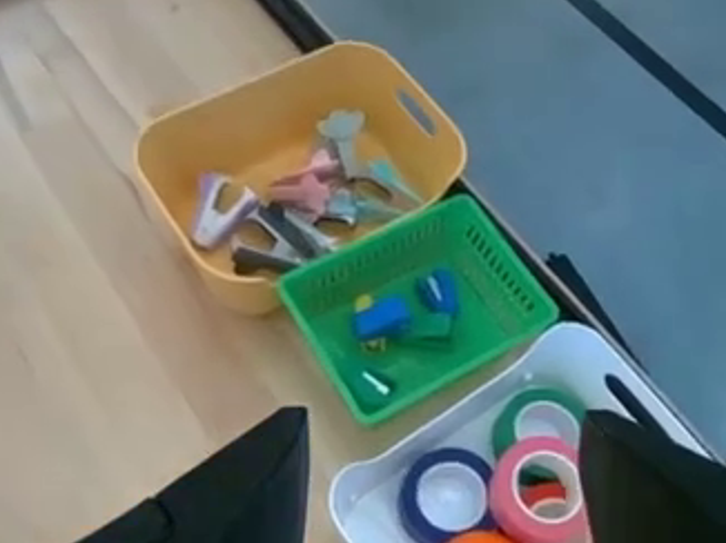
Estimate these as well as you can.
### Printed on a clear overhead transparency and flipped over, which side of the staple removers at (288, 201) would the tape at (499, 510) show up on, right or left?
left

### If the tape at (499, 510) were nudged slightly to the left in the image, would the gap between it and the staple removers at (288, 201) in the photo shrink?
yes

